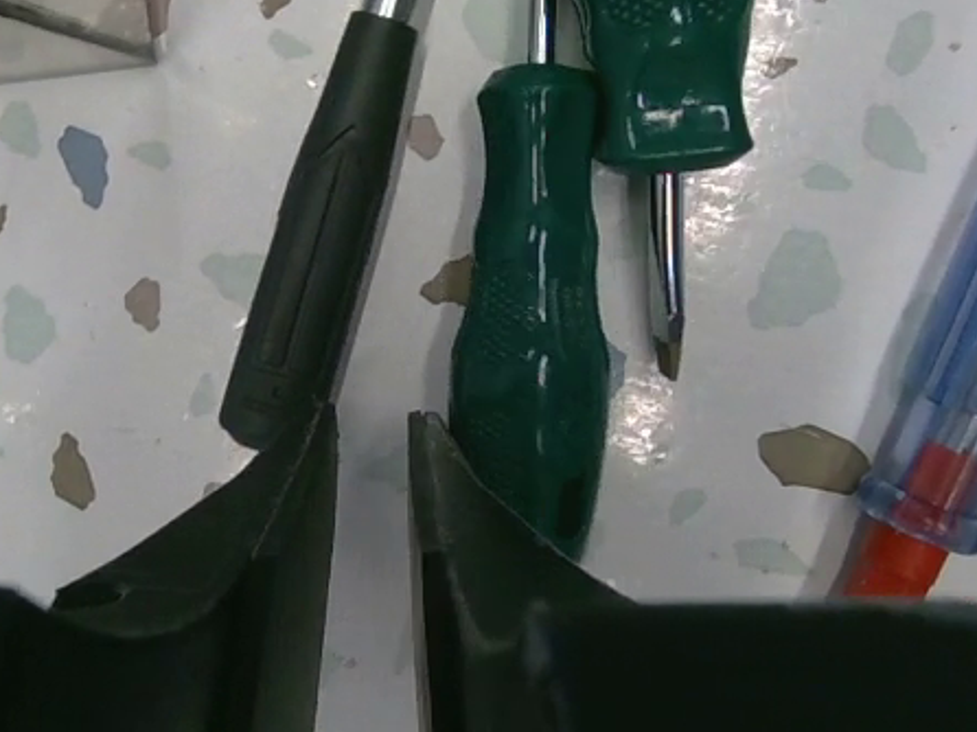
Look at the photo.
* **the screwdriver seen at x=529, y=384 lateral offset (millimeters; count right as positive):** 25
